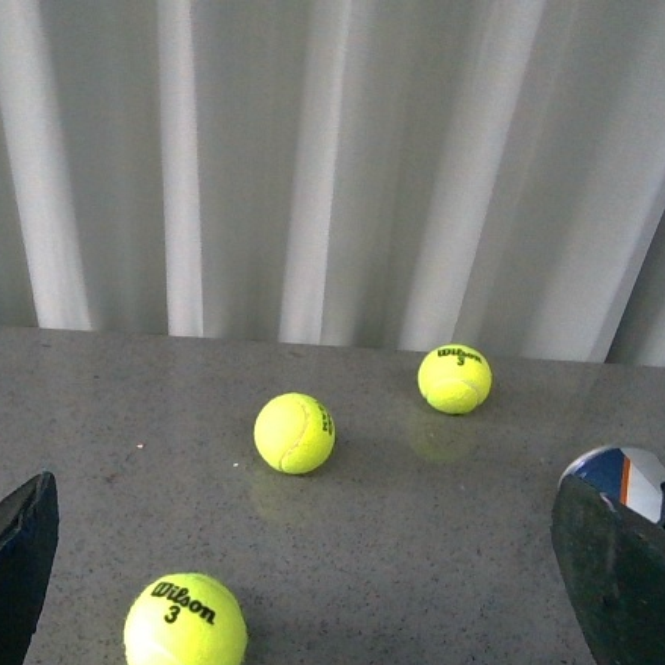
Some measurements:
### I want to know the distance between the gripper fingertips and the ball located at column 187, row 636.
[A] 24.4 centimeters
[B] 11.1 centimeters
[A] 24.4 centimeters

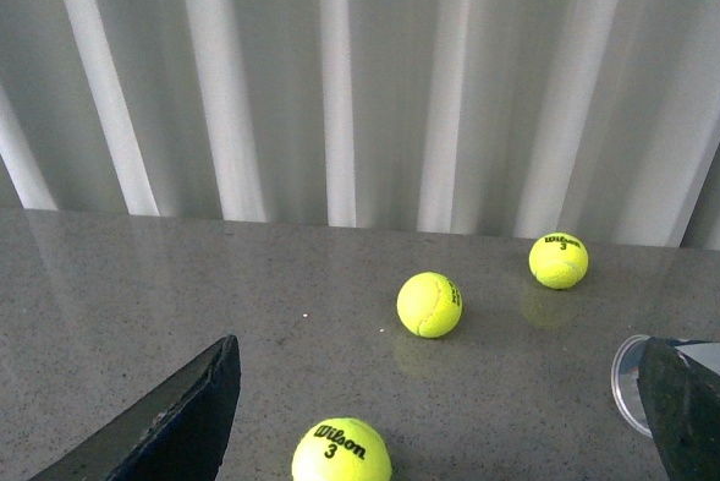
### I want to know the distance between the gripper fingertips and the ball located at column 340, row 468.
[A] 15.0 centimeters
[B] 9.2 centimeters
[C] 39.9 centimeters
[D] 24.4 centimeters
[D] 24.4 centimeters

